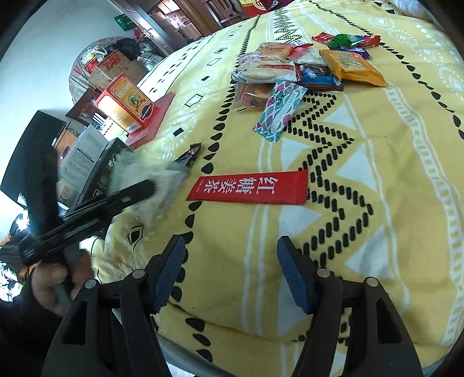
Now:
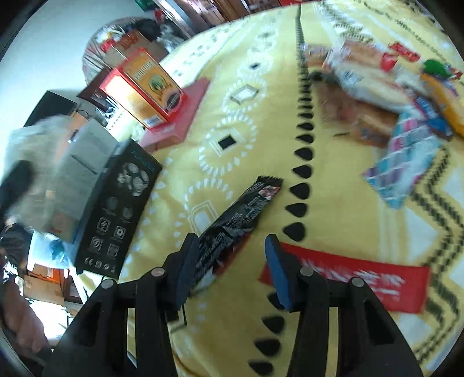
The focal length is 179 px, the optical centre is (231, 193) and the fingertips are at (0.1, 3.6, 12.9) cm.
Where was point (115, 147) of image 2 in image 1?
[107, 145]
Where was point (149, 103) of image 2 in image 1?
[129, 114]
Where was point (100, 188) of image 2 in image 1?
[96, 170]
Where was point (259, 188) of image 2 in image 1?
[189, 150]
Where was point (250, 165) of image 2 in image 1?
[188, 141]
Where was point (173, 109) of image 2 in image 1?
[146, 117]
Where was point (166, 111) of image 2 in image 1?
[141, 118]
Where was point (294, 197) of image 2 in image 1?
[210, 151]
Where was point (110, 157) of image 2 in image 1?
[103, 151]
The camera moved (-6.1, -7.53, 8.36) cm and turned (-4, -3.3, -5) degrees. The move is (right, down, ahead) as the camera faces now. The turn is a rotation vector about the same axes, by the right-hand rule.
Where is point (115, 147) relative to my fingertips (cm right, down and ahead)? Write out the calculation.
Match in image 1: (107, 145)
Lens distortion: too large to triangulate
Depth by eye: about 21.0 cm
Right of the camera: about -16.5 cm
Down from the camera: about -6.5 cm
From the fingertips = (right, down, depth) - fingertips = (-16.5, -6.5, 21.0) - (0.1, 3.6, 12.9) = (-16.6, -10.1, 8.1) cm
Between the fingers? no
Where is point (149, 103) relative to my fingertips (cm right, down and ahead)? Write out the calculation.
Match in image 1: (129, 114)
Lens distortion: too large to triangulate
Depth by eye: about 23.9 cm
Right of the camera: about -13.1 cm
Down from the camera: about -14.4 cm
From the fingertips = (right, down, depth) - fingertips = (-13.1, -14.4, 23.9) - (0.1, 3.6, 12.9) = (-13.2, -18.0, 11.0) cm
Between the fingers? no
